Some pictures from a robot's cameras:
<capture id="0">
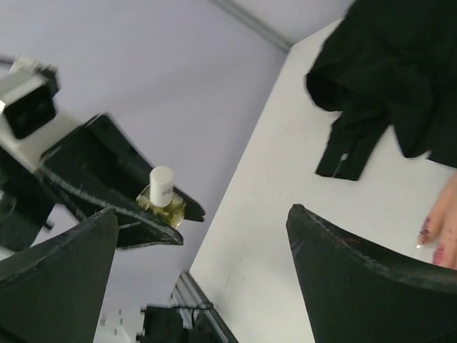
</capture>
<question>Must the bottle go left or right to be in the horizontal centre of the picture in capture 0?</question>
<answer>right</answer>
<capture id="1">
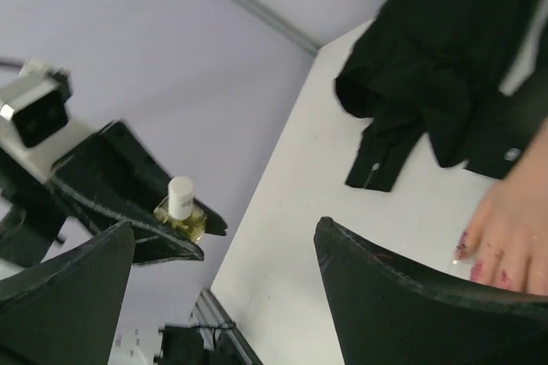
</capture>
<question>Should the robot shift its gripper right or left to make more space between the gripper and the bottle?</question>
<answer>right</answer>
